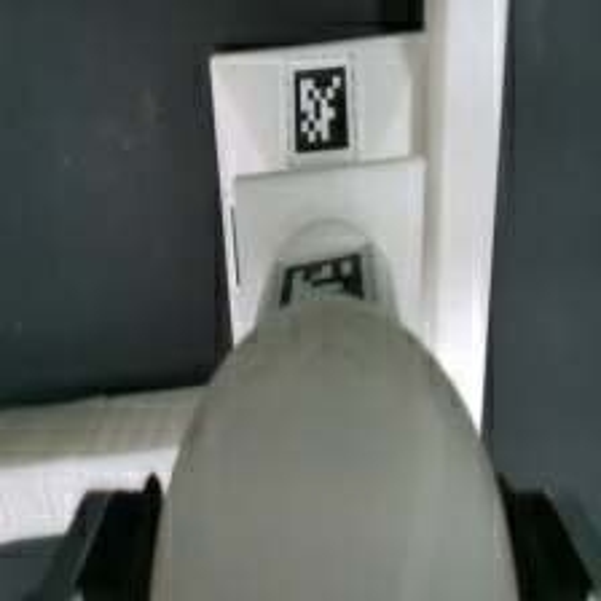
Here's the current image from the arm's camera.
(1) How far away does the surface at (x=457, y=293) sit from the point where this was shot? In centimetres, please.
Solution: Depth: 16.9 centimetres.
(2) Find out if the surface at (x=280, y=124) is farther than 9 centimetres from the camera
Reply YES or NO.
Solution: YES
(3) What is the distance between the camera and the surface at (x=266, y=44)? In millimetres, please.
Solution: Close to 176 millimetres.
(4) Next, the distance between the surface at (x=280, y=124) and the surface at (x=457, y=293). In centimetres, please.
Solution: Roughly 8.0 centimetres.
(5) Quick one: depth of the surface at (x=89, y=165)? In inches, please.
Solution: About 7.3 inches from the camera.
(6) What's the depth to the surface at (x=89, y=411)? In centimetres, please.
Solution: 20.1 centimetres.
